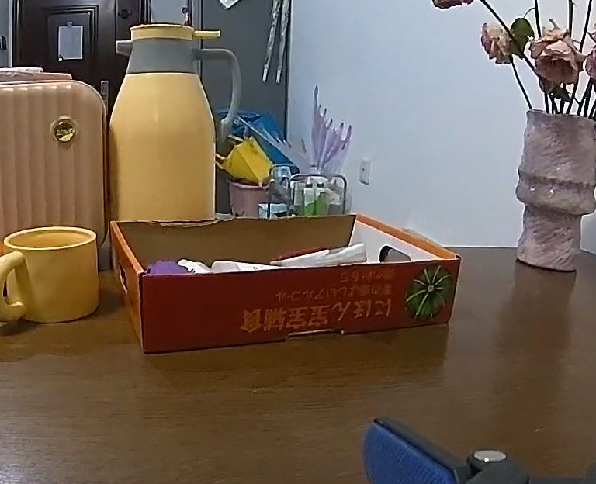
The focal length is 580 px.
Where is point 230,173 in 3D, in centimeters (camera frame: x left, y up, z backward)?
(36.2, 37.3, -312.1)

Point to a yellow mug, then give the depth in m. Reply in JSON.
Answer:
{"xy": [43, 274], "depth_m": 0.514}

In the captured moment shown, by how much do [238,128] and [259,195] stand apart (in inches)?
16.70

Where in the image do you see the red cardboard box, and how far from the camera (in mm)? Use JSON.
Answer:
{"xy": [292, 289], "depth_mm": 518}

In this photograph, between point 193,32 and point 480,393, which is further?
point 193,32

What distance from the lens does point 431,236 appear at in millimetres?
1758

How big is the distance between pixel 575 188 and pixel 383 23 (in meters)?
1.39

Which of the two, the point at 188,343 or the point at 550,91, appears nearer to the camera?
the point at 188,343

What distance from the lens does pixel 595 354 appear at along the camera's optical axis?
1.794ft

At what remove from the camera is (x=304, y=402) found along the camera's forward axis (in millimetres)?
422

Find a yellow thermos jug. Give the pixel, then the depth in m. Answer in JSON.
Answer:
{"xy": [163, 126], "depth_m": 0.689}

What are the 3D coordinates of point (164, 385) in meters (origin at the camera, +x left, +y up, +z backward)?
(0.102, -0.111, -0.432)

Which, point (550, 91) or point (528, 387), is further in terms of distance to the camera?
point (550, 91)

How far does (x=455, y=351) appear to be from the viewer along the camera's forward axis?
53.8cm

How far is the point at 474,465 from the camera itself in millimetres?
102

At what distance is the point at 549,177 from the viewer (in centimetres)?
84.1

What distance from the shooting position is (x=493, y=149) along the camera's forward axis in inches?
56.33

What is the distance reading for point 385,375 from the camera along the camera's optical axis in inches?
18.89

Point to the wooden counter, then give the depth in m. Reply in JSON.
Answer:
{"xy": [183, 399], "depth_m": 0.413}

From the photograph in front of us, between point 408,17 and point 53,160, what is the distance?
1.51m

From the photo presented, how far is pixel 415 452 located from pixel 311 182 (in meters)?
2.21
